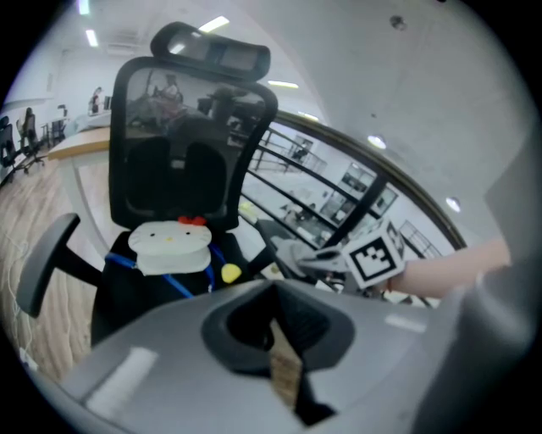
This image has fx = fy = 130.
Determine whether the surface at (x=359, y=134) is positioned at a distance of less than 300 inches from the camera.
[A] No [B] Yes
B

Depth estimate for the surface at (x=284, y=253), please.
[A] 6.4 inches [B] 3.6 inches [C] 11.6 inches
C

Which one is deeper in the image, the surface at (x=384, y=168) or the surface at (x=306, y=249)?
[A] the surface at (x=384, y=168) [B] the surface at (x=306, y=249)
A

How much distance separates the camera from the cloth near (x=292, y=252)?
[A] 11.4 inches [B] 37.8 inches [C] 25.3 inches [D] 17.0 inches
A

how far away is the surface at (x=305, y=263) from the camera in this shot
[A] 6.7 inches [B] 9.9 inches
B

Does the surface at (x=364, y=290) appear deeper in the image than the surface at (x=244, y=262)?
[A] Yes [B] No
B

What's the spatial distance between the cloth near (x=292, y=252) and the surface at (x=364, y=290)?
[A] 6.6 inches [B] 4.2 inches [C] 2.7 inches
A

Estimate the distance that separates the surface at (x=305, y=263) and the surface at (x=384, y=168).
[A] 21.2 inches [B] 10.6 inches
A

